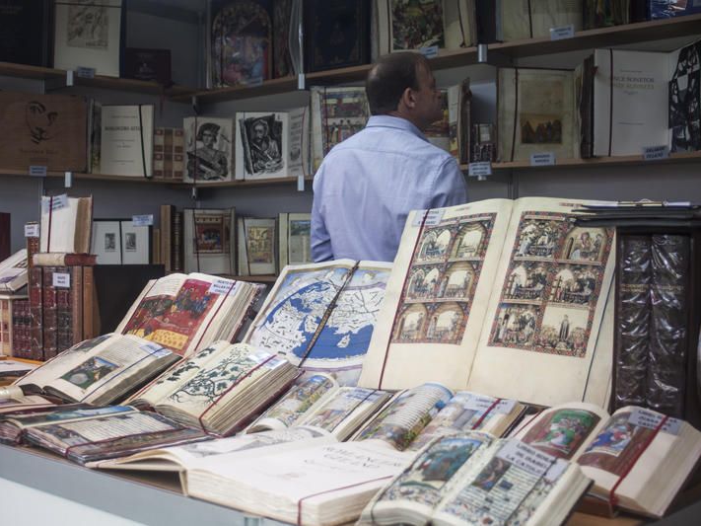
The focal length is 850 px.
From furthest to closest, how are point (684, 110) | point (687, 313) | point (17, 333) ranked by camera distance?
point (684, 110) → point (17, 333) → point (687, 313)

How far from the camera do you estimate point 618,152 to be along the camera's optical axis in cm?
338

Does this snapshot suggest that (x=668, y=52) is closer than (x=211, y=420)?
No

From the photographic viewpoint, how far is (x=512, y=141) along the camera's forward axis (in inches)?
146

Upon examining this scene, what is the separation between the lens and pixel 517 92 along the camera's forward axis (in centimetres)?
367

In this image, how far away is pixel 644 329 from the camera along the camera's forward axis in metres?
1.10

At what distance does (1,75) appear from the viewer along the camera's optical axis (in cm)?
455

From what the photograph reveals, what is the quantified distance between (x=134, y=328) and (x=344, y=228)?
69 centimetres

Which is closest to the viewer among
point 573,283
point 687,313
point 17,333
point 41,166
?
point 687,313

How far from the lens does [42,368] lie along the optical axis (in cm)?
180

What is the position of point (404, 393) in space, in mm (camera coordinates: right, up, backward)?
(82, -197, -1285)

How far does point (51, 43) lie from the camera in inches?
180

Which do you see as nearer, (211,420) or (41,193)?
(211,420)

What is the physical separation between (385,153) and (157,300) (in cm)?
76

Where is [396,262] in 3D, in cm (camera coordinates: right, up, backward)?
(8, 0, -153)

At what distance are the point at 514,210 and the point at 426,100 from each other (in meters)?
1.18

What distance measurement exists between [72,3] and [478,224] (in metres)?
3.82

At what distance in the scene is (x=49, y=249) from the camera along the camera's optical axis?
2.40 meters

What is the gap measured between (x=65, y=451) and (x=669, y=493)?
0.85 meters

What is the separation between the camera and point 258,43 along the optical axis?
475 cm

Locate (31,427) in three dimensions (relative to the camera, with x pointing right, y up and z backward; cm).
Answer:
(-51, -27, -137)

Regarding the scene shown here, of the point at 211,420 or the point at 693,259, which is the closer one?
the point at 693,259

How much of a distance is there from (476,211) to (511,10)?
2487 mm
